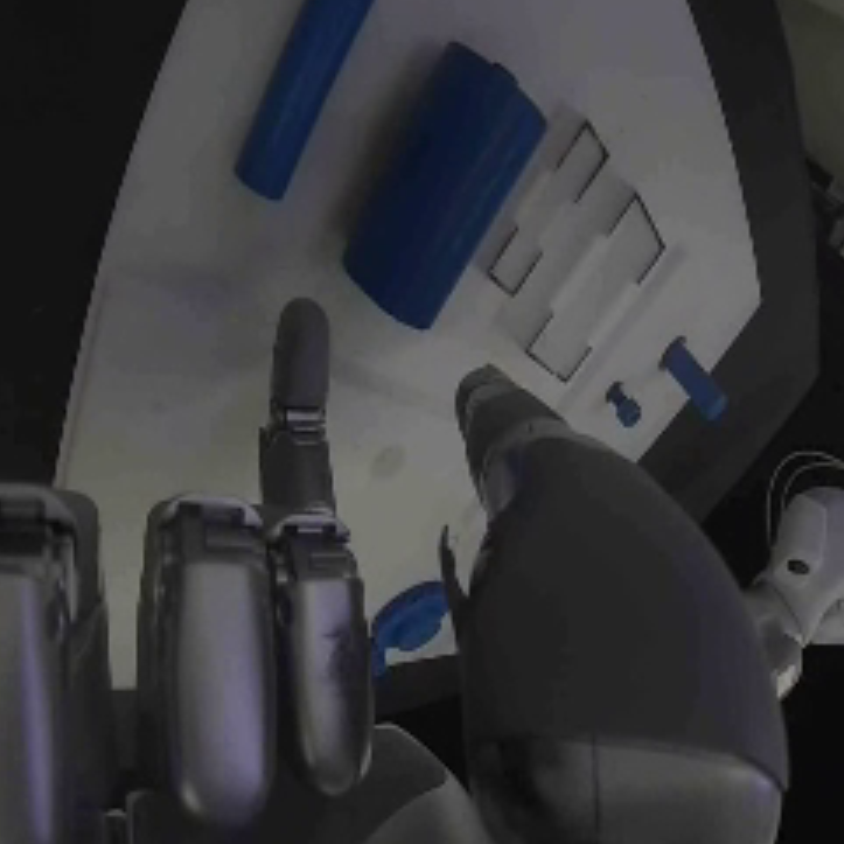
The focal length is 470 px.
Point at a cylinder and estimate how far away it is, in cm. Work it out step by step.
Pixel: (446, 173)
Edges: (374, 298), (506, 71)
Span in pixels = sqrt((506 - 374)**2 + (298 - 71)**2) = 263 px
Physical span ~ 5.9 cm
Distance from the camera = focal length * physical span / span in pixels = 470 * 5.9 / 263 = 10.5 cm
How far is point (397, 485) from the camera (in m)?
0.212
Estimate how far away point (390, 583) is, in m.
0.286
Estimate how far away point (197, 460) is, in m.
0.164
